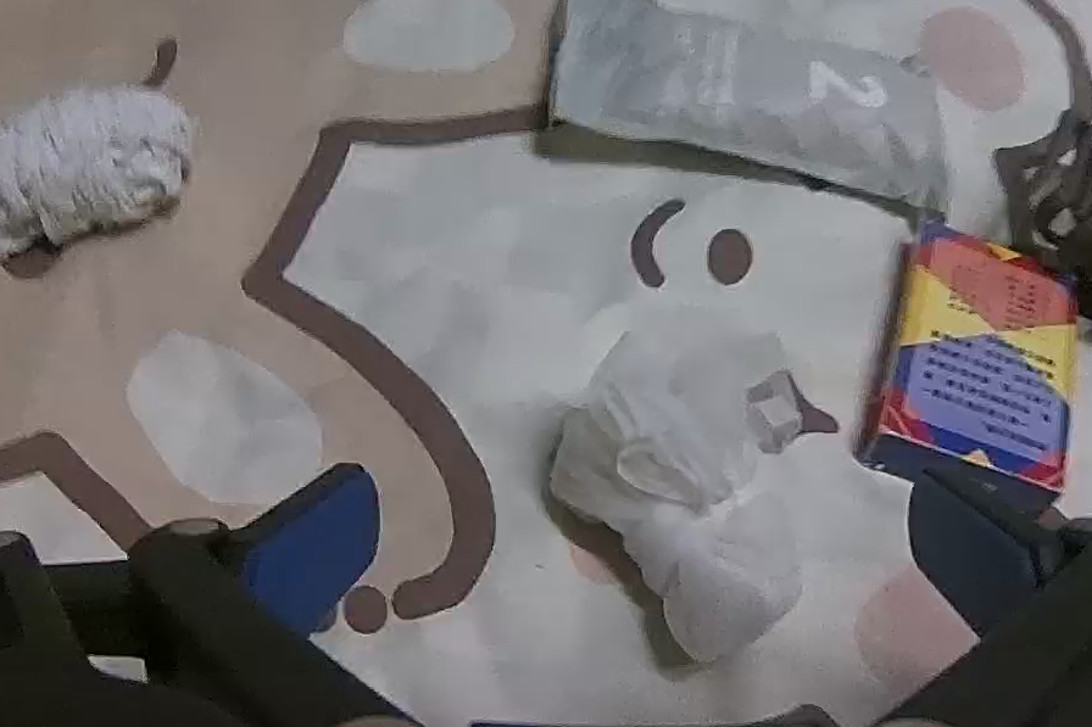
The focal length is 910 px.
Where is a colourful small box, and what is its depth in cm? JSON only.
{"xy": [989, 335], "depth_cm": 26.6}
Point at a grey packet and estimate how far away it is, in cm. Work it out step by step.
Location: (636, 72)
Endpoints: (559, 43), (941, 132)
Size in the image = √((941 − 559)² + (132 − 43)²) = 392 px
Real size ≈ 13.8 cm
Distance from the camera = focal length × real size / size in the image = 910 × 13.8 / 392 = 32.0 cm
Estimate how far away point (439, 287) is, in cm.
27.1
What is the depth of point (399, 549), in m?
0.22
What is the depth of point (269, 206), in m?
0.28
